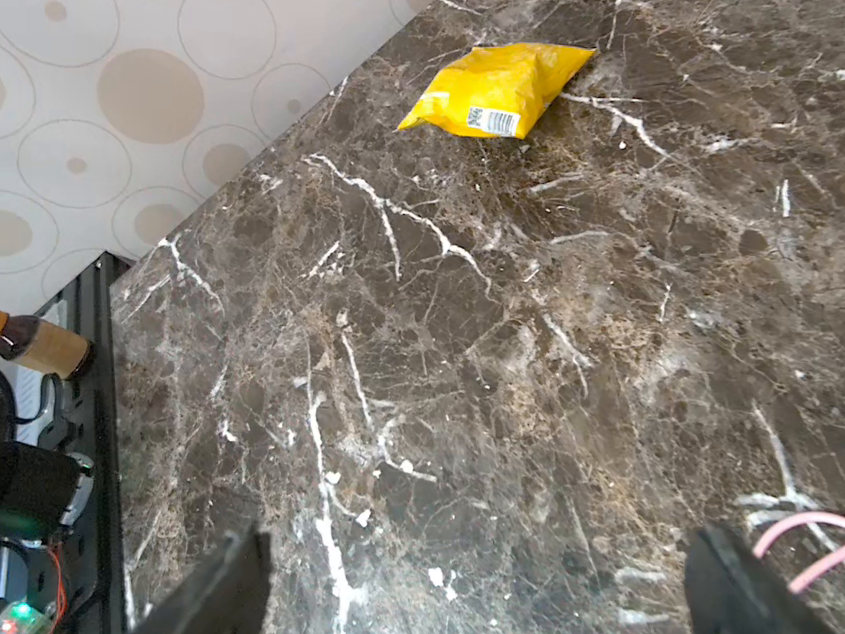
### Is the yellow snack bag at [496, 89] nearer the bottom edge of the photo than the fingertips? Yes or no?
no

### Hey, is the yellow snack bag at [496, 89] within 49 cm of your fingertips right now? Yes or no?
yes

